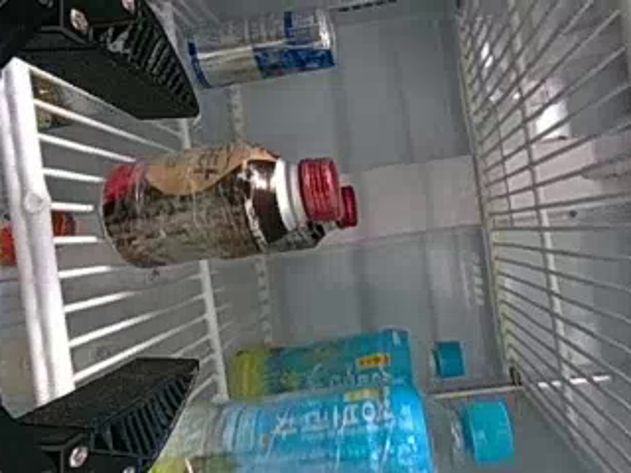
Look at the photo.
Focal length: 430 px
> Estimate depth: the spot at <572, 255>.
The camera is 26.6 cm from the spot at <572, 255>.
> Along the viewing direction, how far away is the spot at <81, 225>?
Somewhere near 46.5 cm.
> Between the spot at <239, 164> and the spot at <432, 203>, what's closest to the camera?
The spot at <239, 164> sits closer.
